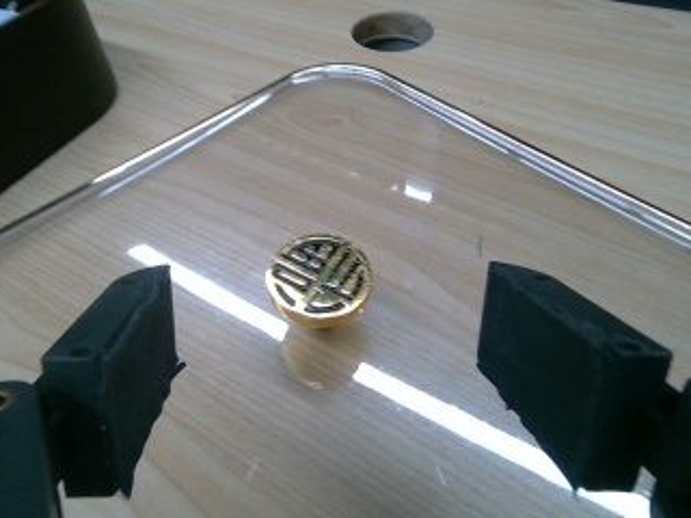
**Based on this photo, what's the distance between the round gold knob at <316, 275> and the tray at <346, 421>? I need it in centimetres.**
4.8 centimetres

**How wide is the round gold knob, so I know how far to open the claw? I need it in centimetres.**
3.3 centimetres

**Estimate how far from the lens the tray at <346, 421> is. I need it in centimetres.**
14.8 centimetres

